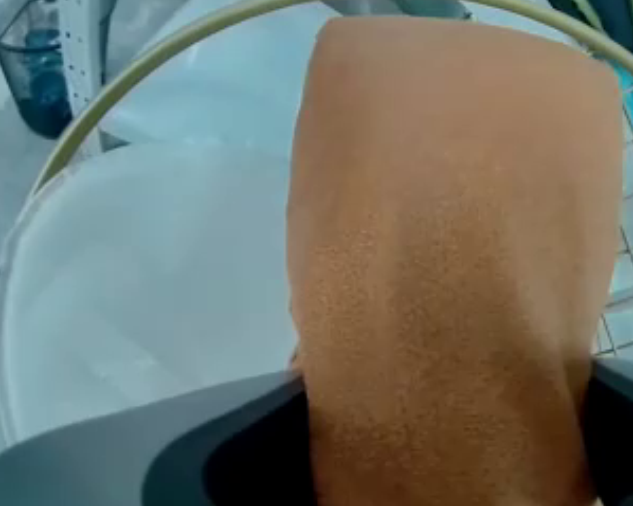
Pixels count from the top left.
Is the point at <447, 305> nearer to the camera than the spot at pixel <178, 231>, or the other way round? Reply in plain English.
The nearer one is the point at <447, 305>.
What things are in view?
An orange-brown item in the gripper, a large white rounded surface, a yellowish curved tube, a clear container with dark blue contents, and some tiles.
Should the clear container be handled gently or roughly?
Gently
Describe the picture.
A gripper's dark jaws are around a textured orange-brown item, with a white rounded surface and a curved yellowish tube behind it.
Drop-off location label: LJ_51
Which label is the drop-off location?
It is LJ_51.
